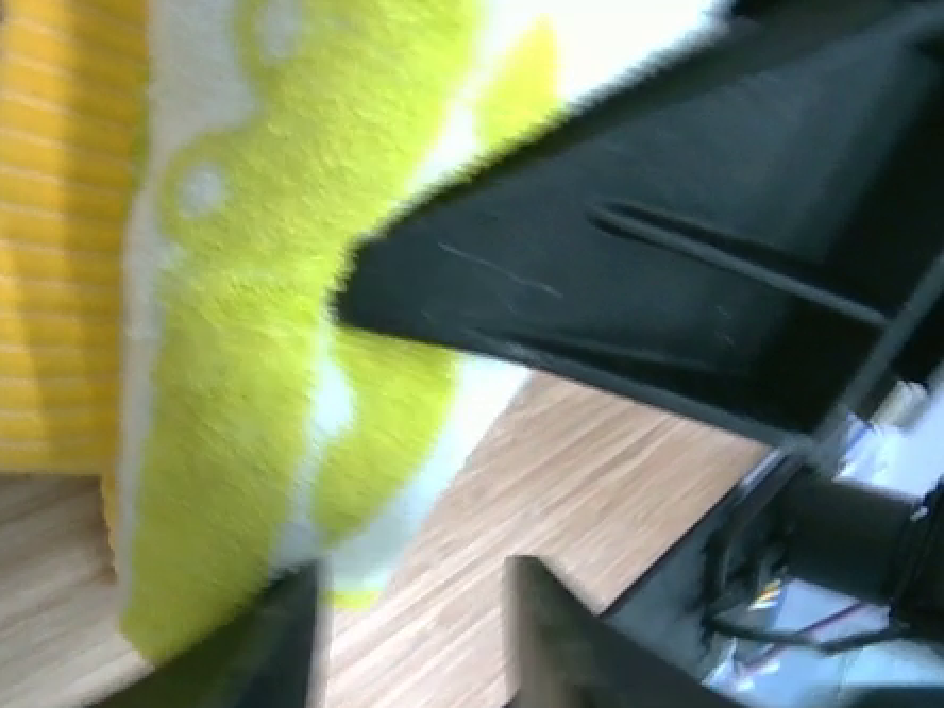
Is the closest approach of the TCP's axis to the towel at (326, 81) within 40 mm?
no

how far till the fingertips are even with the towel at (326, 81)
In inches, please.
0.3

